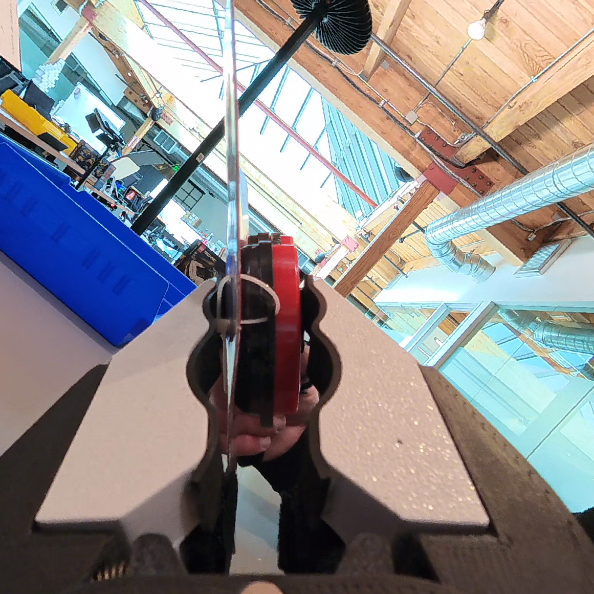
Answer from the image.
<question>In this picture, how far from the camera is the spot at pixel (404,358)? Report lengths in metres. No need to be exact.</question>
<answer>0.10 m</answer>
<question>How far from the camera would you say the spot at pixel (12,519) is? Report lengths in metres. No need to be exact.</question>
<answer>0.06 m</answer>
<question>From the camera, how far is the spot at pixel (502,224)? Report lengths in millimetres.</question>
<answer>4382 mm</answer>
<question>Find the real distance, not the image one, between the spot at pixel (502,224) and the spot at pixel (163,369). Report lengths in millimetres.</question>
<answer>4811 mm</answer>
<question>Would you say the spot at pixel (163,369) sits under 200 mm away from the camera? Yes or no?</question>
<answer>yes</answer>
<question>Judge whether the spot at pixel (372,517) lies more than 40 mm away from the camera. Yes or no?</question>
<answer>yes</answer>
